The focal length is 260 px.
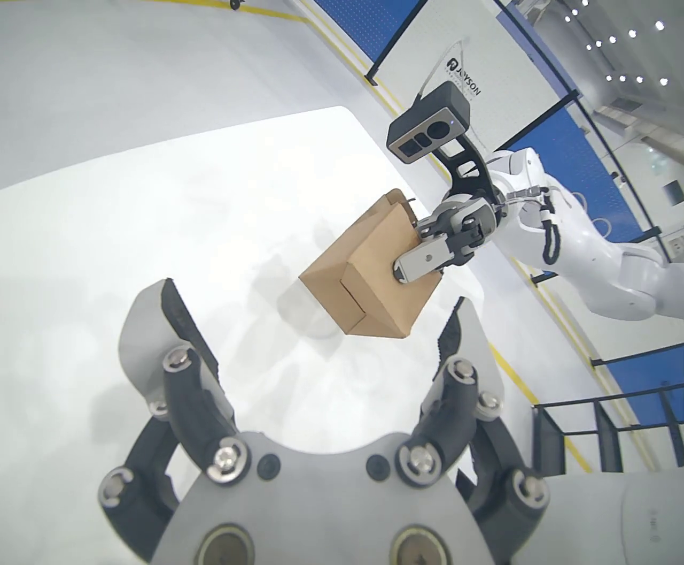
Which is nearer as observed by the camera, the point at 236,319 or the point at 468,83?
the point at 236,319

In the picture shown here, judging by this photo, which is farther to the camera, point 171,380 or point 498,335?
point 498,335

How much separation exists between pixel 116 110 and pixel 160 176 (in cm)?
107.3

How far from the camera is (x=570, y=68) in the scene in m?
2.146

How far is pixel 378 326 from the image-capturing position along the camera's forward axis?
21.0 cm

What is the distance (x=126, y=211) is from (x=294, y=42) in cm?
267.5

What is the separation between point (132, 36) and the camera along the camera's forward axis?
43.75 inches

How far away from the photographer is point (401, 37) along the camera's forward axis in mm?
2279

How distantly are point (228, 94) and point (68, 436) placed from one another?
164.9cm

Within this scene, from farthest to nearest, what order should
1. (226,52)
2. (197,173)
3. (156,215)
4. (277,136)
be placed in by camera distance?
1. (226,52)
2. (277,136)
3. (197,173)
4. (156,215)

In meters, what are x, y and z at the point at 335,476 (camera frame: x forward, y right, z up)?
(0.054, 0.002, -0.041)

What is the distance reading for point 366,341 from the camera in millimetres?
358

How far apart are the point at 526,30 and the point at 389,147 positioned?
2909 mm

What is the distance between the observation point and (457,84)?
2.275m

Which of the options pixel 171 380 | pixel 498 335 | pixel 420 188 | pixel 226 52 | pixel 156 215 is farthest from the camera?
pixel 420 188

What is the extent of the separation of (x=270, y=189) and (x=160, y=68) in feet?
4.520

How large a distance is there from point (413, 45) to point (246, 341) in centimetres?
320.7

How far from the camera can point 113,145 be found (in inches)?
34.15

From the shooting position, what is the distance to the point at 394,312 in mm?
198

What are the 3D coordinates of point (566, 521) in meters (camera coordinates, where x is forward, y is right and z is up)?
(0.325, 0.352, -0.343)

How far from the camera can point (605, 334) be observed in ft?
9.123

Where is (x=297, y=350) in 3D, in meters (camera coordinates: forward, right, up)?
(0.288, -0.033, -0.071)
